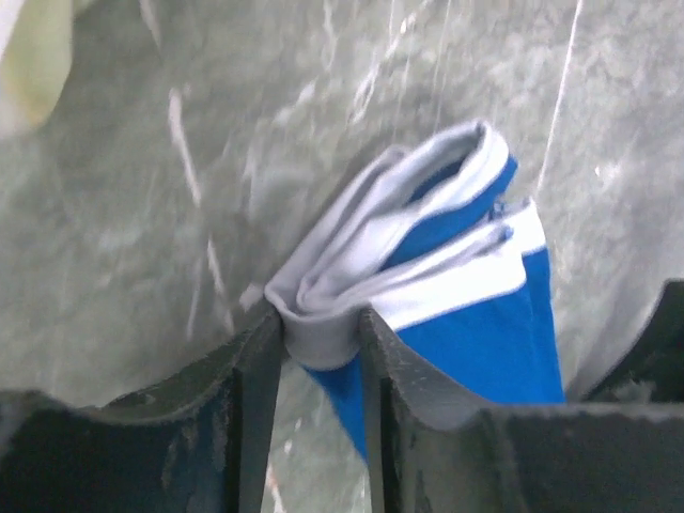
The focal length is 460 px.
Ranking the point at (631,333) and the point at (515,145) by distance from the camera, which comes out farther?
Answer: the point at (631,333)
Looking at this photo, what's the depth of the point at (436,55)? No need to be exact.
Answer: 7 inches
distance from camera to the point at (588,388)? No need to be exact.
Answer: 11 inches
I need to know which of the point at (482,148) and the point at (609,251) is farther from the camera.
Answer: the point at (609,251)
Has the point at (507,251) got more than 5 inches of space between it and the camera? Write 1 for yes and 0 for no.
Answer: 1
